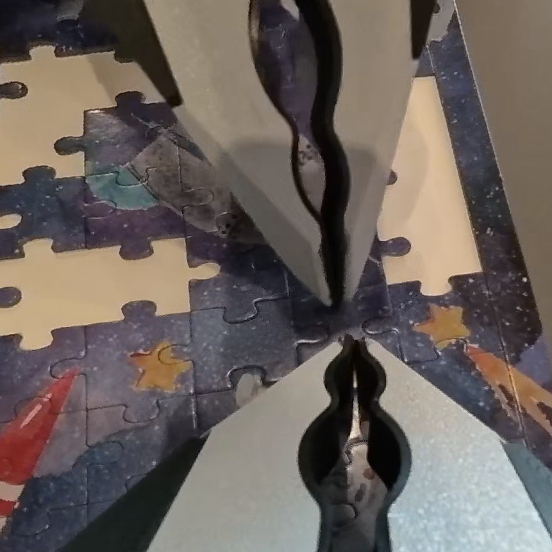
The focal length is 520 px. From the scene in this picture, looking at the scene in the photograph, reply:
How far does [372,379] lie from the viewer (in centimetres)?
11.6

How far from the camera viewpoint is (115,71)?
218 mm

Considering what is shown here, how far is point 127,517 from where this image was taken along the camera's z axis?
77 mm

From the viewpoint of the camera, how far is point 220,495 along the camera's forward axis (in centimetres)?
7.9

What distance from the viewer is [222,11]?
0.418 feet

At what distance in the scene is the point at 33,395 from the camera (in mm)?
160

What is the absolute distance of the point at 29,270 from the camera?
0.18m

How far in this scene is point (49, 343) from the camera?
167 millimetres

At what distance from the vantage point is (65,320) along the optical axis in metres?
0.17
